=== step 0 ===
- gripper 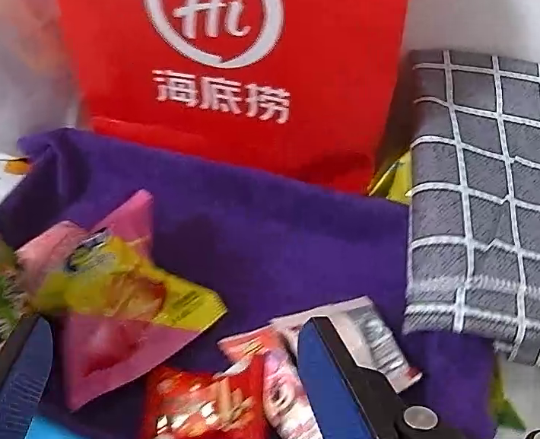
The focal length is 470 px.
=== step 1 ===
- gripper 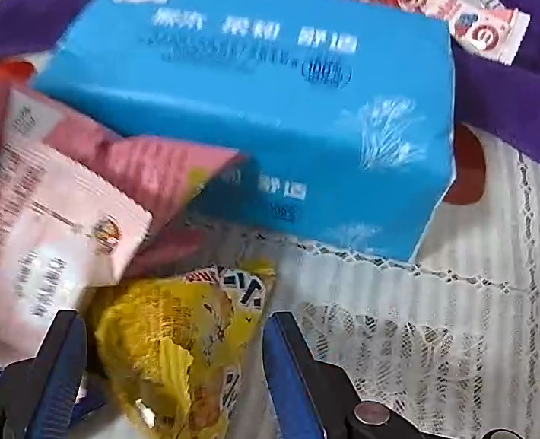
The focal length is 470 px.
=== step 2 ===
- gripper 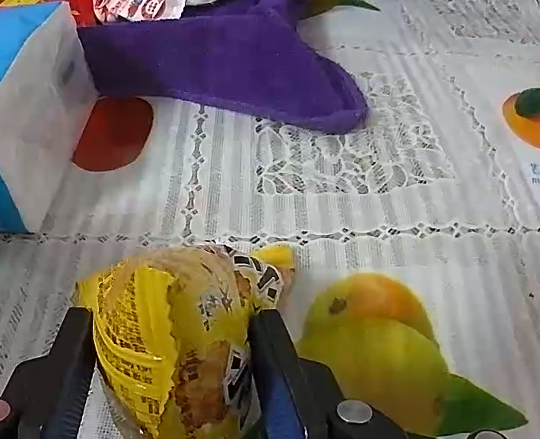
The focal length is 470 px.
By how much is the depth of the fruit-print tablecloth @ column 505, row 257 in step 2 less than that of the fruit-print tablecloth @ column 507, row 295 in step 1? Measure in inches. 1
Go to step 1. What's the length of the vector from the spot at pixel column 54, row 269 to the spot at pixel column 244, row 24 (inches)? 4
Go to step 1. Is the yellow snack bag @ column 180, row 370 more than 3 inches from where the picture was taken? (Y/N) Y
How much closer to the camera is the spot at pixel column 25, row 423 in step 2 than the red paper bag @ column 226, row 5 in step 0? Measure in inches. 7
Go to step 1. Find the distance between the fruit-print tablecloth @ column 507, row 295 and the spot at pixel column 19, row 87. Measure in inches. 8
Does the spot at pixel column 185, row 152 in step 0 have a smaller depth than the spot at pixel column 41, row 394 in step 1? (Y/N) N
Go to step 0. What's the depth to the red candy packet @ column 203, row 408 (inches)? 9
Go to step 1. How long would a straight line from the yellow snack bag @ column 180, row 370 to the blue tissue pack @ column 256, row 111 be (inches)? 3
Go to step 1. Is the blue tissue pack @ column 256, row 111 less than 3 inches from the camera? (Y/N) N
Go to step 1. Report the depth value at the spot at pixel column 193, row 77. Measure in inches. 6
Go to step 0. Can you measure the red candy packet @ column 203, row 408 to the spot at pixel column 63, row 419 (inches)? 3
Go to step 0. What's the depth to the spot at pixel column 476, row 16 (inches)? 13
